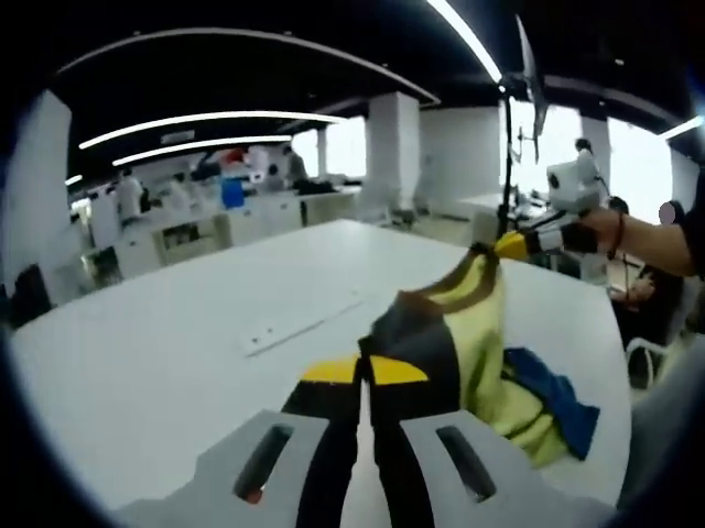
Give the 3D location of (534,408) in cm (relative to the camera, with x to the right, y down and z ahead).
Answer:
(19.9, 17.2, 16.9)

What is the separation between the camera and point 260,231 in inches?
84.39

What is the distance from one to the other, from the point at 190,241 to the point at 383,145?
4136 mm

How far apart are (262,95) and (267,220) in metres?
3.136

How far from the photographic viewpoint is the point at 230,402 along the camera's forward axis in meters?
0.223

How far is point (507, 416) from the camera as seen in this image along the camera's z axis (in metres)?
0.172

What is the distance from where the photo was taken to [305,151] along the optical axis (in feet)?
18.433

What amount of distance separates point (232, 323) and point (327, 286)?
228mm

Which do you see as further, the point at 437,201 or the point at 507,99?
the point at 437,201

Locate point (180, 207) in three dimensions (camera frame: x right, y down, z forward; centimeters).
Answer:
(-158.2, -44.7, 156.1)

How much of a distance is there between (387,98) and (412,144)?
41.54 inches

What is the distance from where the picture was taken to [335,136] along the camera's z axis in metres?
5.333

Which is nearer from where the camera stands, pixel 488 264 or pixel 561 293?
pixel 488 264

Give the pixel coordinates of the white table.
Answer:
(165, 374)

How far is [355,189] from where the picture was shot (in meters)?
3.033

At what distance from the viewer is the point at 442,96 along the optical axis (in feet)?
12.686

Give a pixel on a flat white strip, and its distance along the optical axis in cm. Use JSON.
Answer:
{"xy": [300, 322], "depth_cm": 39.8}

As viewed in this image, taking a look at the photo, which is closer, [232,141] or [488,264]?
[488,264]

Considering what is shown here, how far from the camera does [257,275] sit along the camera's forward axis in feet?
1.907
